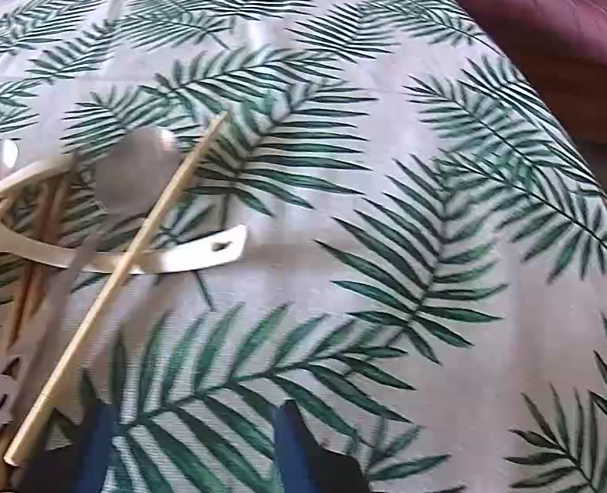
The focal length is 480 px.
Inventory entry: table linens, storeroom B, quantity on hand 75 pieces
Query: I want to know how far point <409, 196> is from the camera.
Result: 220 mm
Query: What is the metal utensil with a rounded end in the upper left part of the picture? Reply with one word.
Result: Spoon
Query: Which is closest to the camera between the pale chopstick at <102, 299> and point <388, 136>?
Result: the pale chopstick at <102, 299>
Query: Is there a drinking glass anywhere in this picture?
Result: No, there is no drinking glass in view.
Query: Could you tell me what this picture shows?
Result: A gripper's dark fingertips are at the bottom edge over a pale cloth with green leaves, with a group of utensils and thin sticks lying on the left.
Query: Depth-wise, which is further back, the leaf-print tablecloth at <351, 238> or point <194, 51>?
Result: point <194, 51>
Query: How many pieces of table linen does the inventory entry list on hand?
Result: The entry lists 75 pieces on hand.
